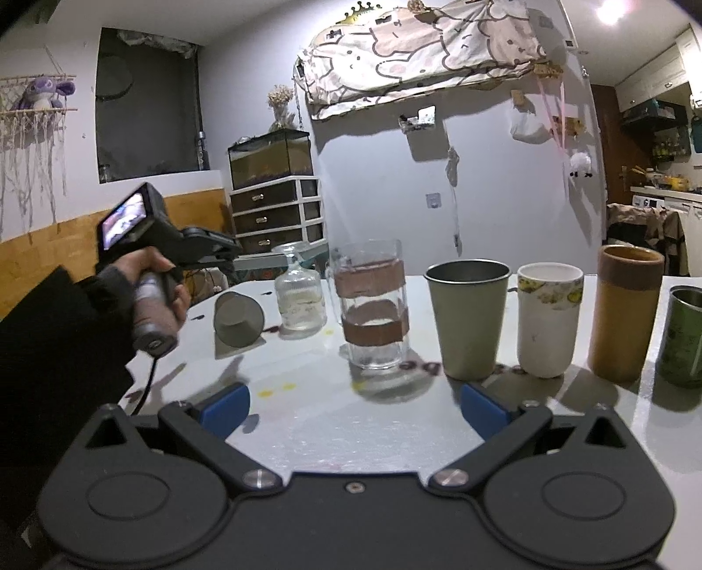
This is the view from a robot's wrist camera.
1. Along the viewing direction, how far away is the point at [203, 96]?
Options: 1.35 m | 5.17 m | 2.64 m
1.35 m
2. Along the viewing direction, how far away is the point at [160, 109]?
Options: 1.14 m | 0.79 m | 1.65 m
1.14 m
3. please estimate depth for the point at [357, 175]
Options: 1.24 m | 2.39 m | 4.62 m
1.24 m
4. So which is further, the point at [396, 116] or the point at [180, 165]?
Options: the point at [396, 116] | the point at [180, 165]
the point at [180, 165]
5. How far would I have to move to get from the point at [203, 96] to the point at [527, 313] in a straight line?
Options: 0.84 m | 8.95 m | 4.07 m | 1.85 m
1.85 m
